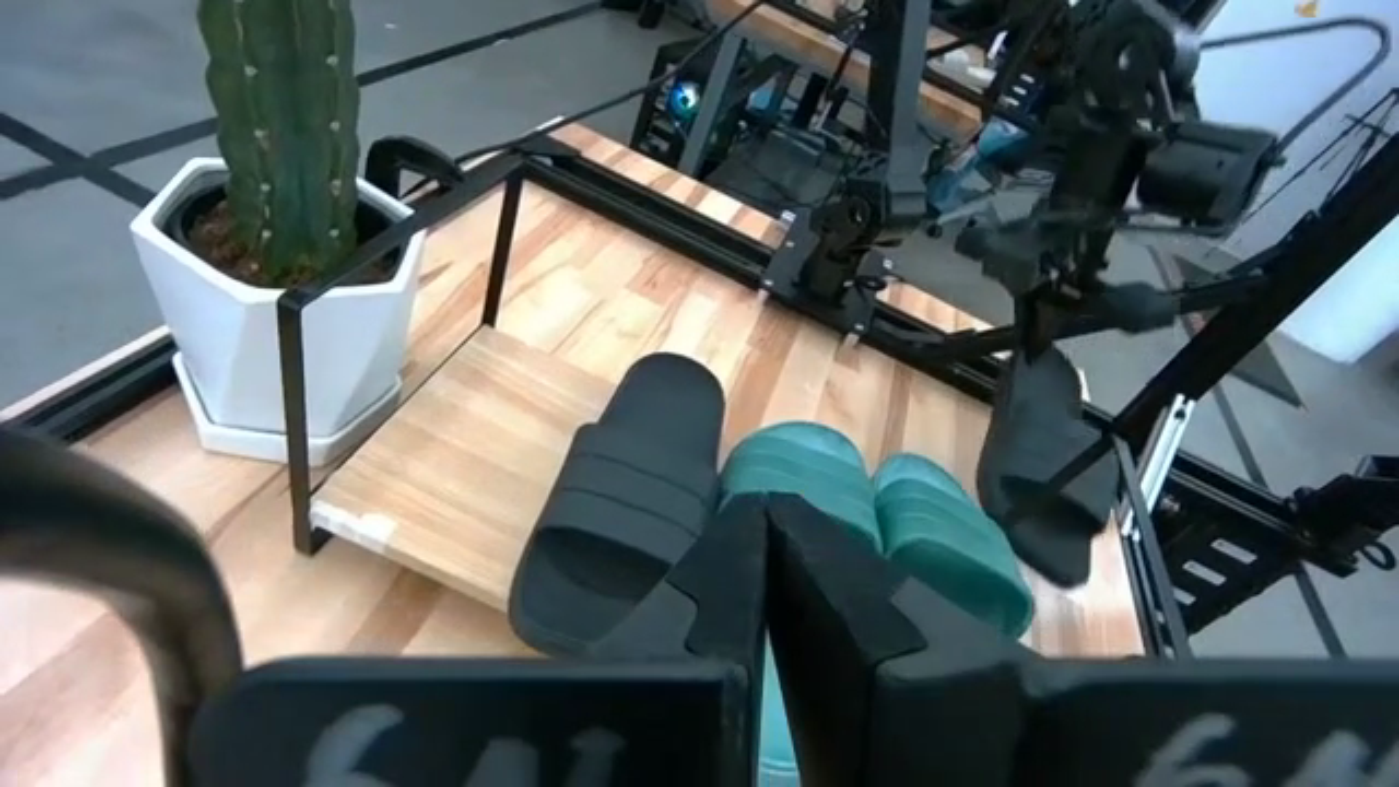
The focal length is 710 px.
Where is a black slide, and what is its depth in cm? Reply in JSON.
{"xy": [635, 499], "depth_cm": 38.2}
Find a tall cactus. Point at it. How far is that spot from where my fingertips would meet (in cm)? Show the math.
Where the fingertips would meet: at (769, 524), depth: about 11.0 cm
Tall cactus: at (285, 88), depth: about 33.2 cm
Forward = object depth - fingertip depth = 33.2 - 11.0 = 22.2 cm
Right of the fingertips: about -20.9 cm
Down from the fingertips: about -16.7 cm
Total distance = sqrt(forward^2 + right^2 + down^2) = sqrt(22.2^2 + (-20.9)^2 + (-16.7)^2) = 34.8 cm
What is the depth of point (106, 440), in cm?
41.4
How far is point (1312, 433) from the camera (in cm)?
341.3
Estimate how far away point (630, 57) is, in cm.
415.3
